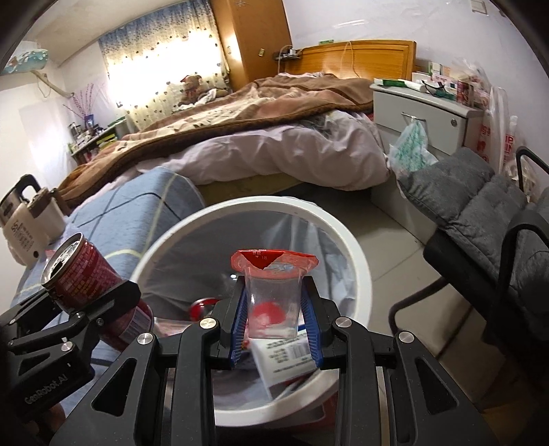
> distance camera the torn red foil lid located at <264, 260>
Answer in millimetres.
97 millimetres.
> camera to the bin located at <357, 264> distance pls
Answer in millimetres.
160 millimetres, roughly.
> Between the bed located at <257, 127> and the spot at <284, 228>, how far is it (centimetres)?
Just about 50.1 centimetres.
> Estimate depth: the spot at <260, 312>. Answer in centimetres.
Close to 10.2 centimetres.
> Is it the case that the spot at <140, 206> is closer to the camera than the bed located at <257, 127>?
yep
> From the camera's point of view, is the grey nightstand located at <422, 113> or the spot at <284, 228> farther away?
It would be the grey nightstand located at <422, 113>.
